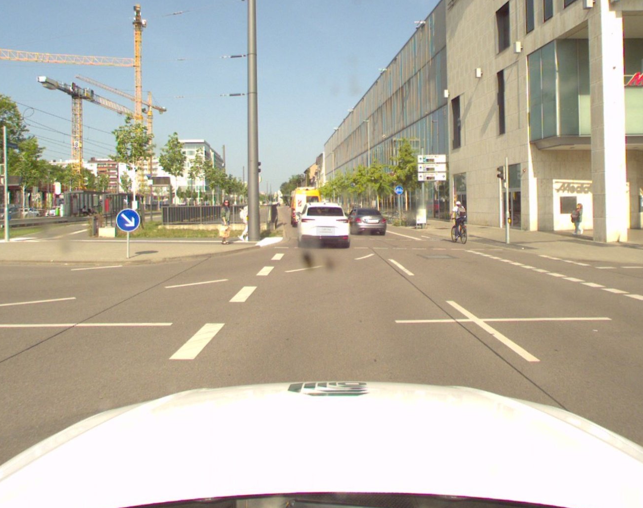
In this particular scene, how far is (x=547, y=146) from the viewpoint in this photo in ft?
77.2

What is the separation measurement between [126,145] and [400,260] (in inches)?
646

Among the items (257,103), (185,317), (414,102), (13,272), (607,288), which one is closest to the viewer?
(185,317)

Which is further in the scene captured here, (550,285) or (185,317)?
(550,285)

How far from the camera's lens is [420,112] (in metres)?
43.0

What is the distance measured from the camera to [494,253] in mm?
16162

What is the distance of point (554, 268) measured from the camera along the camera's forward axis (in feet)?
39.9

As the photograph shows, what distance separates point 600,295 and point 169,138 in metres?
31.2

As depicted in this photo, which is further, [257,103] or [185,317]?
[257,103]

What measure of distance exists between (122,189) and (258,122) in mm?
60429

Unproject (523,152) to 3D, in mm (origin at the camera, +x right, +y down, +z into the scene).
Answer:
(10675, -5300, 24848)

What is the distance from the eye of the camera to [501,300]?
26.1 feet

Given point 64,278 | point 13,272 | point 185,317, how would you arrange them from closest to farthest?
1. point 185,317
2. point 64,278
3. point 13,272

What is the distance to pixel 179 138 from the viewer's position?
34.0m

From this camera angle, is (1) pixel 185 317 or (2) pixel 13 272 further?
(2) pixel 13 272

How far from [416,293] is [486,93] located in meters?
24.3

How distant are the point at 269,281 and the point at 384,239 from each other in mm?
13049

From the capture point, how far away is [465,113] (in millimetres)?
32328

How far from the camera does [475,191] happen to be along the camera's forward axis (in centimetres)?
3134

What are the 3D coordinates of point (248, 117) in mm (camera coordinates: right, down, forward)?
(-2893, -5362, 18542)

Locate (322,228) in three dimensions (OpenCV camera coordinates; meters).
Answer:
(0.06, -0.85, 15.89)

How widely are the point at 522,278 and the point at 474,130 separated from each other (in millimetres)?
22844

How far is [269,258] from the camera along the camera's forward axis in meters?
14.2
